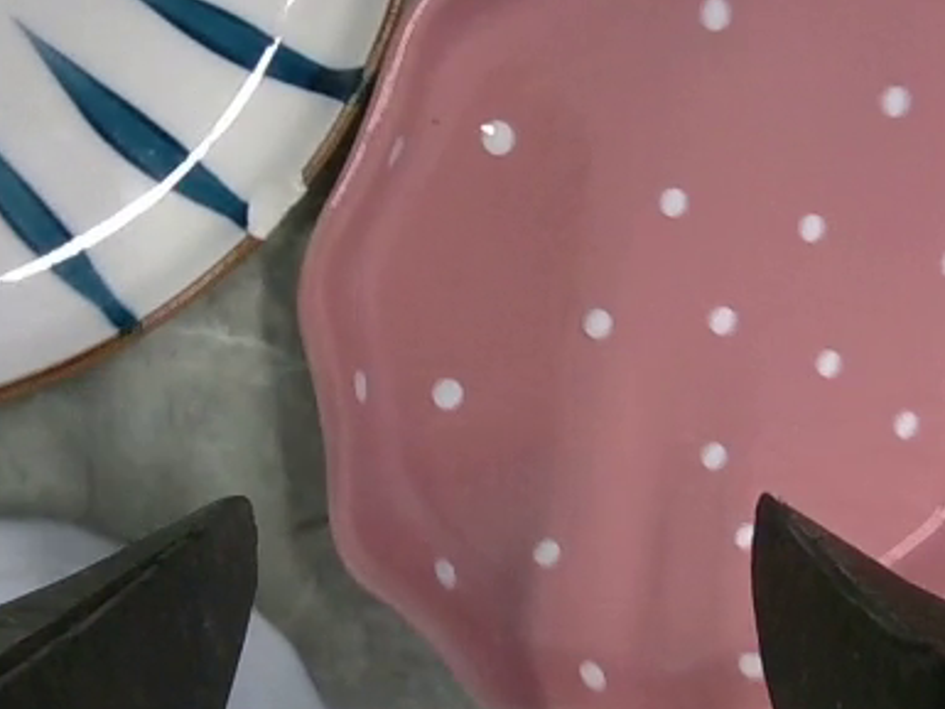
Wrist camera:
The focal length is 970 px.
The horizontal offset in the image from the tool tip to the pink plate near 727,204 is 46 millimeters to the right.
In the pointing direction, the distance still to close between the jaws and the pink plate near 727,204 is 84 millimeters.
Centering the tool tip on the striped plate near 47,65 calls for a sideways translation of 74 millimeters to the left.
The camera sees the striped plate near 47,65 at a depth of 157 millimeters.
